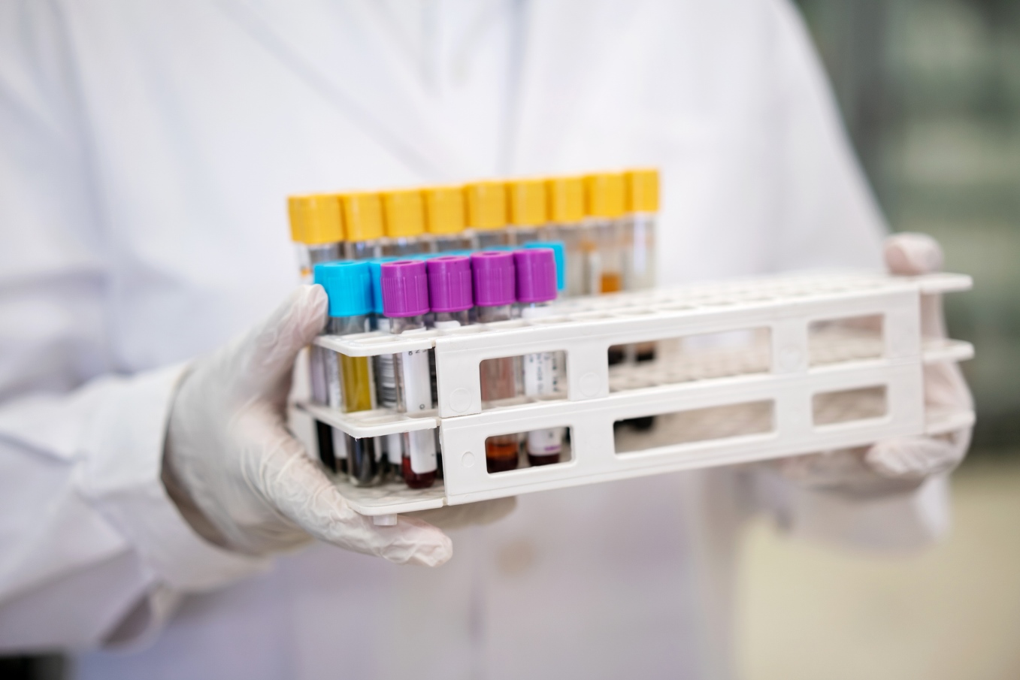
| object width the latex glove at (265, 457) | 10.5 centimetres |
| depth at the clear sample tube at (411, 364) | 39.4 centimetres |
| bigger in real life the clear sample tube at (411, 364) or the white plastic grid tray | The white plastic grid tray |
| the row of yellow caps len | 14.0 centimetres |
